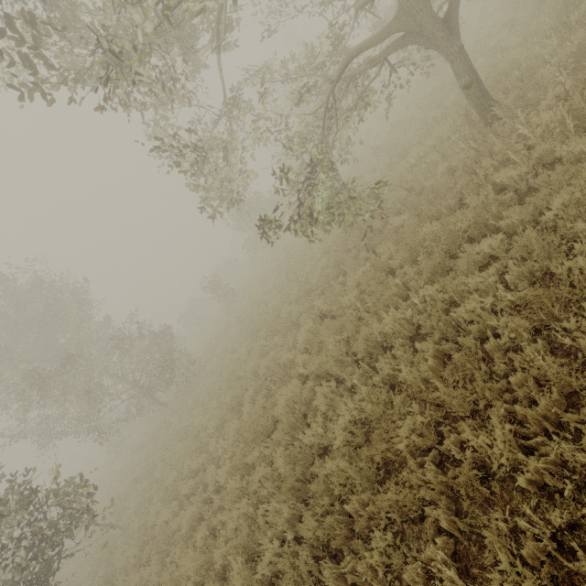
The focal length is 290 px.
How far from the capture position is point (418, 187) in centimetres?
800

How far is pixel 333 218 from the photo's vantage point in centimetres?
835

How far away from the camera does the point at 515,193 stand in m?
5.46

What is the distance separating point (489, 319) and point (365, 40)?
260 inches

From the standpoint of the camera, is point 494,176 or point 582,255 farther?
point 494,176

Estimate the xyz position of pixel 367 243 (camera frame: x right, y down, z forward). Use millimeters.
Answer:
(2229, -1490, 8750)

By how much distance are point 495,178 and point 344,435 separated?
18.0 ft

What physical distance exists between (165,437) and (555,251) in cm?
1755

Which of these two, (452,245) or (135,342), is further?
(135,342)

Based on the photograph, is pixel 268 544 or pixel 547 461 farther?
pixel 268 544

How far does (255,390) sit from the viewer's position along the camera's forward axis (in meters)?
9.13

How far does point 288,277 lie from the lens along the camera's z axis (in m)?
13.9

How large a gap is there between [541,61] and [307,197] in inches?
244

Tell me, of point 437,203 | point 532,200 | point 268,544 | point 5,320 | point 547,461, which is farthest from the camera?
point 5,320

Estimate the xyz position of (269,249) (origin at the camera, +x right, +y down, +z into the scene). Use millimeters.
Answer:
(-1871, -3486, 23484)

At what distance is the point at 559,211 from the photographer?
396 centimetres

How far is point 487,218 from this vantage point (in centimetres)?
523

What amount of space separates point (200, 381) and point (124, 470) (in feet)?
30.4

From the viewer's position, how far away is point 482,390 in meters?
3.66

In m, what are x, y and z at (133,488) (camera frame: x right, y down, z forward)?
(-8.11, 9.92, 14.88)

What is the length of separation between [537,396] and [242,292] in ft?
67.8

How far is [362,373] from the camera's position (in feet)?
19.0

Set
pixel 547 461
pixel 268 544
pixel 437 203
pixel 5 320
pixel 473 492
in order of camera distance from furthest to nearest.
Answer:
pixel 5 320
pixel 437 203
pixel 268 544
pixel 473 492
pixel 547 461
